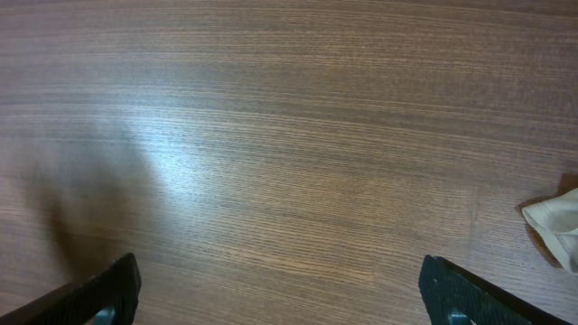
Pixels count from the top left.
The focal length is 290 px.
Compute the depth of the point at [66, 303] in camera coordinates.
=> Depth: 63 mm.
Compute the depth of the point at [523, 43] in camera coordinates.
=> Depth: 267 mm.
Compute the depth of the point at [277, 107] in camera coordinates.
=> Depth: 303 mm.
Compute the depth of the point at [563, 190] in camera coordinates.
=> Depth: 245 mm.
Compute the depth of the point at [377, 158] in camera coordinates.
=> Depth: 277 mm.
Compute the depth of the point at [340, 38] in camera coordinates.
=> Depth: 301 mm.
